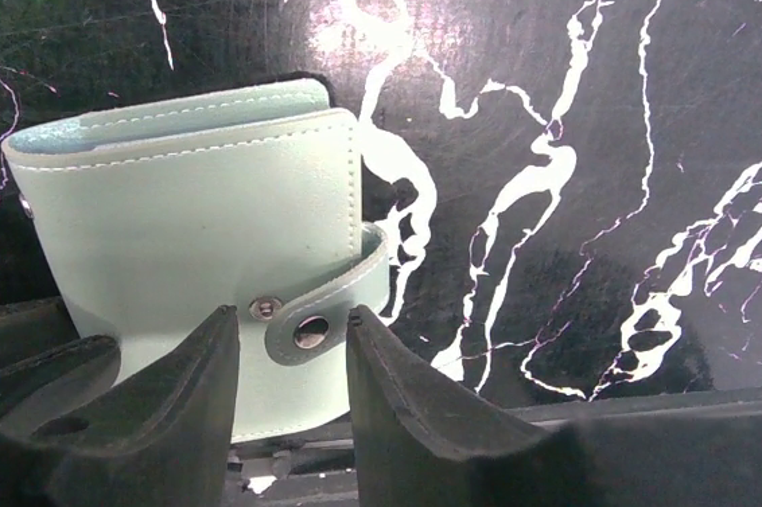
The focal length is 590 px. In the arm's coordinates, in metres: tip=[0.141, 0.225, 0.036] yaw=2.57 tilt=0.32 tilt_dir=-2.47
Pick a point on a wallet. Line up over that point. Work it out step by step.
Wallet: at (191, 194)
Going straight down, the gripper lands at: (291, 318)
Error right in the image ≈ -0.022 m
Error up in the image ≈ 0.034 m
Image right, in the arm's axes = (cos(yaw), sin(yaw)) = (cos(2.57), sin(2.57)) = (-0.841, 0.541)
Image up, in the arm's axes = (-sin(yaw), cos(yaw)) = (-0.541, -0.841)
Move = error right · image right + error up · image up = -0.022 · (-0.841, 0.541) + 0.034 · (-0.541, -0.841) = (0.000, -0.040) m
Goal = tip + move = (0.141, 0.225) + (0.000, -0.040) = (0.141, 0.185) m
Distance to move = √(0.000² + (-0.040)²) = 0.040 m
Lined up to begin with (within 0.02 m)? 0.040 ≥ 0.02, so no
